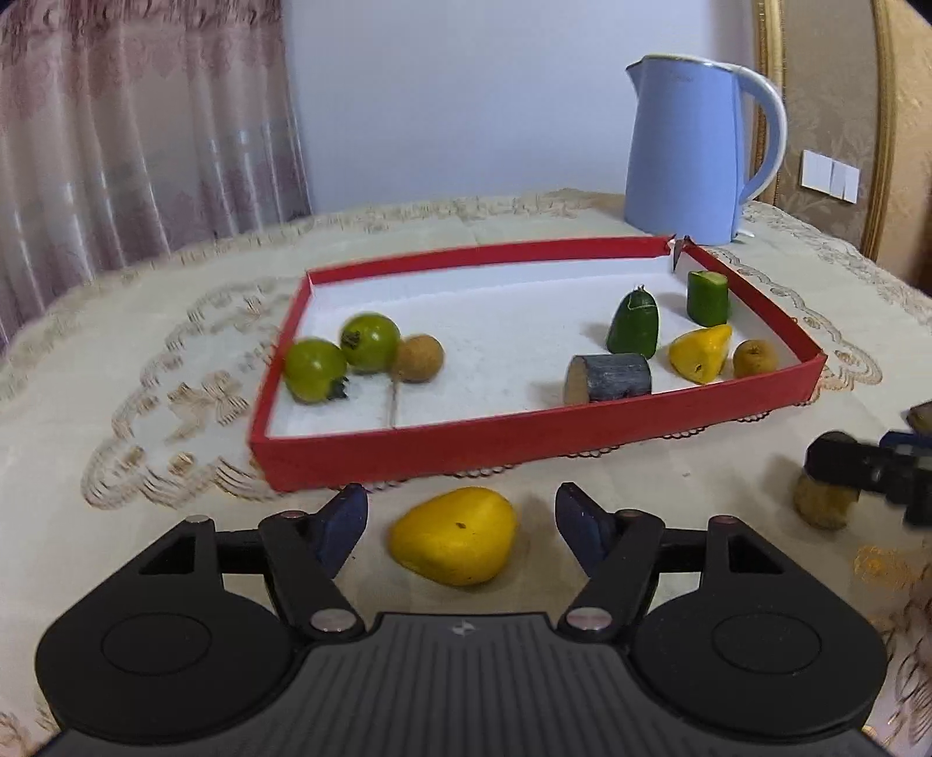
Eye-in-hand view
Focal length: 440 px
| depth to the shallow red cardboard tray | 173 mm |
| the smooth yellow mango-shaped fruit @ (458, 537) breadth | 38 mm |
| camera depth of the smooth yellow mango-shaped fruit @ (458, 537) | 131 mm |
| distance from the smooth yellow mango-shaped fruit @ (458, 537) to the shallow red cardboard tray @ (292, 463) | 84 mm |
